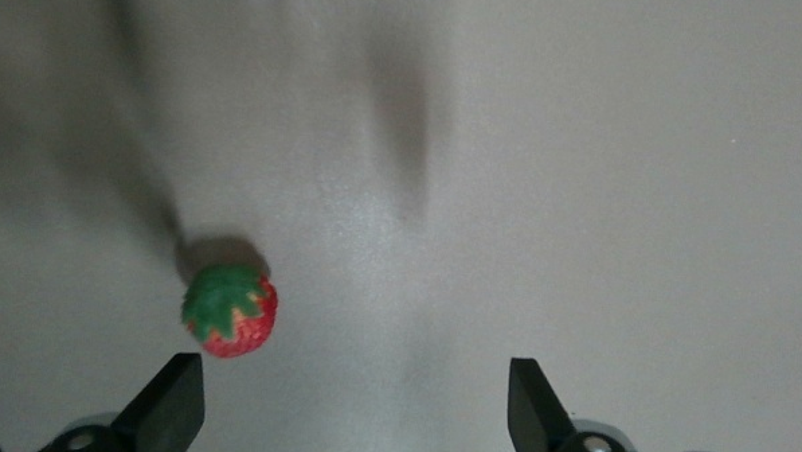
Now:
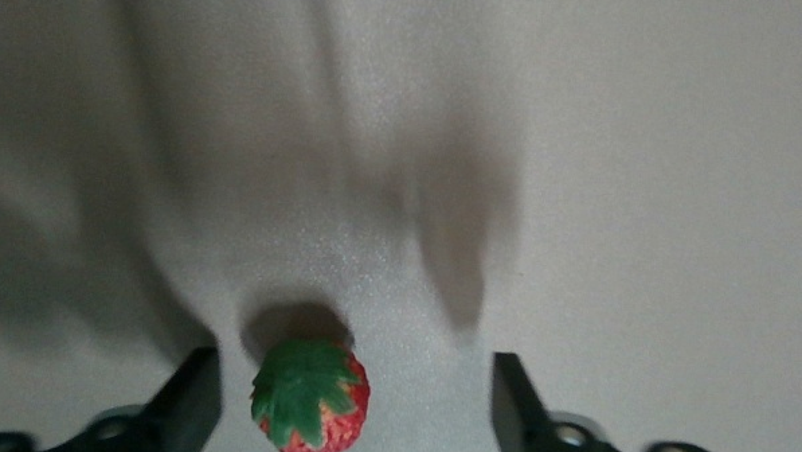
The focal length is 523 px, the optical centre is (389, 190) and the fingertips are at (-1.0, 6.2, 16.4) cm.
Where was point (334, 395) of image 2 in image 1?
[245, 303]
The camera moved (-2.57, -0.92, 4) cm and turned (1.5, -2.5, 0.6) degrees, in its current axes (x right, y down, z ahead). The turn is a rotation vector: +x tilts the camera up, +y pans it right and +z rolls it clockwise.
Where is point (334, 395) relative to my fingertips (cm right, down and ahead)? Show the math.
Match in image 1: (245, 303)
Lens distortion: small
Without the rotation = (245, 303) rotated by (-1.5, 2.5, -0.6) degrees = (270, 317)
Shift in y = 317 − 395 = -78 px
Pixels from centre = 317 − 190 = 127 px
Depth = (focal length × move down − pixels from centre × move ahead) / shift = (523 × (-0.92) − 127 × 4) / (-78) = (-481.16 − 508) / (-78) = -989.16 / (-78) = 12.7 cm
Right of the camera = (x − centre x) × depth / focal length = (334 − 389) × 12.7 / 523 = -1.3 cm
Down from the camera = (y − centre y) × depth / focal length = (395 − 190) × 12.7 / 523 = 5.0 cm
Offset = (right, down, depth) − fingertips = (-1.3, 5.0, 12.7) − (-1.0, 6.2, 16.4) = (-0.3, -1.2, -3.7) cm
Would closing now pinch that exact spot? maybe
